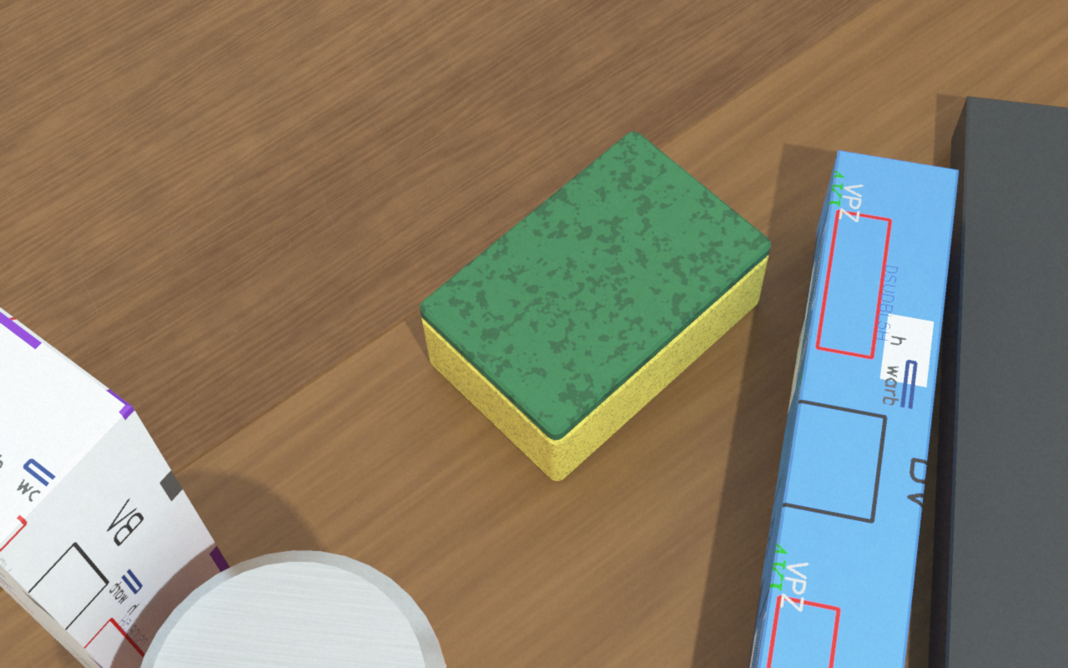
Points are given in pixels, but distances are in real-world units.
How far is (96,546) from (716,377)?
0.742ft

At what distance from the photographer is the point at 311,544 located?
0.45 m

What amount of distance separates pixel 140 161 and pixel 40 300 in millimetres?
175

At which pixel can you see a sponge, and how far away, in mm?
(594, 302), 447 mm

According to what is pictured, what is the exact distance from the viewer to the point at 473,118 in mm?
1521

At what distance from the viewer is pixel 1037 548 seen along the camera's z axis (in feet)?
1.38

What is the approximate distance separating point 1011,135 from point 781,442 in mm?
126

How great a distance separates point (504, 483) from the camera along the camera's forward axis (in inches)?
18.15

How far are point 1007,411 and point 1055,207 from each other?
7.5 centimetres

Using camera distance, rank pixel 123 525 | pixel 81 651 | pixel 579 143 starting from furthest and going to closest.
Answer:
1. pixel 579 143
2. pixel 81 651
3. pixel 123 525

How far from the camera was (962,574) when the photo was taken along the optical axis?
16.43 inches

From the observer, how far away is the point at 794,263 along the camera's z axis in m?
0.49

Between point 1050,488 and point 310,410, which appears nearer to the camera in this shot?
point 1050,488

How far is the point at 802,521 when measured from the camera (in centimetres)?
40.3

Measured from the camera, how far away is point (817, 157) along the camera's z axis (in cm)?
51.5

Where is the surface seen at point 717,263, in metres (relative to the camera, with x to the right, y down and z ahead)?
(0.055, -0.021, 0.453)

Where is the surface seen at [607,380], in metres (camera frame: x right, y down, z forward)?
(0.021, 0.013, 0.435)

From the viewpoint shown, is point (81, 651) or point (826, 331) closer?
point (81, 651)
